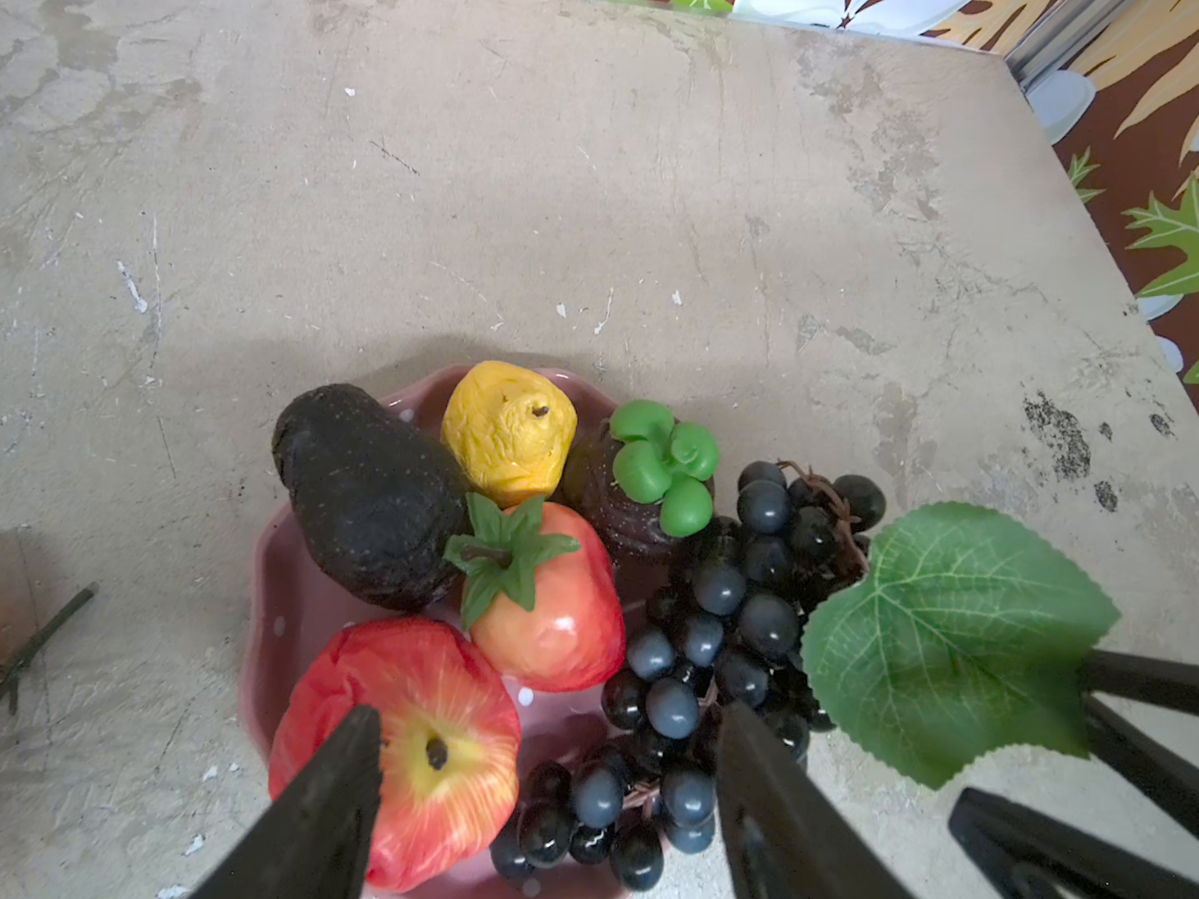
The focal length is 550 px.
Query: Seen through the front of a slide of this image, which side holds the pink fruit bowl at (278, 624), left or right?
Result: left
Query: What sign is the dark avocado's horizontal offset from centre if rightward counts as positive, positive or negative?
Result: negative
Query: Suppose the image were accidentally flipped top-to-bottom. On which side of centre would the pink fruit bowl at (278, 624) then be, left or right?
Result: left
